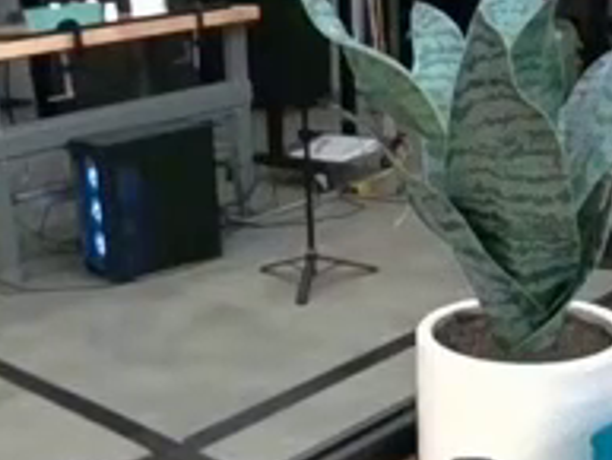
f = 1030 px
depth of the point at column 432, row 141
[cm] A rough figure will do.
41 cm
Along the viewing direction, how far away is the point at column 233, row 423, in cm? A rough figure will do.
246 cm
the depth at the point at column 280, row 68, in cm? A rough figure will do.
438 cm
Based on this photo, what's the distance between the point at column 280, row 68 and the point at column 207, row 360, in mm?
1822 mm
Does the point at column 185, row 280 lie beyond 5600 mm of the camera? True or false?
false
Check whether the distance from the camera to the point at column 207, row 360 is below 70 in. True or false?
false
